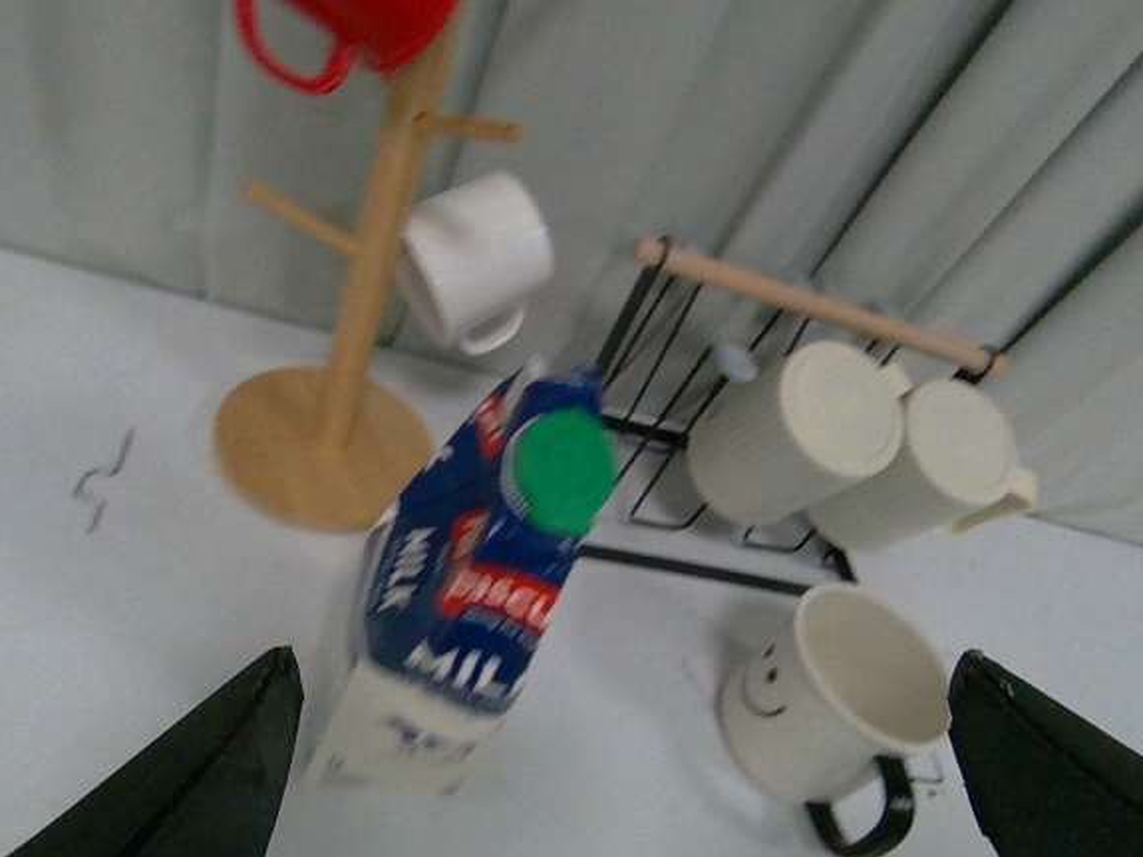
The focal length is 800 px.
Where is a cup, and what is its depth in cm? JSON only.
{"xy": [814, 740], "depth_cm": 37.3}
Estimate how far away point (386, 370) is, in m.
0.537
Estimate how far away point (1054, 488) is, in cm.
66.7
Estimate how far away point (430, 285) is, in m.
0.394
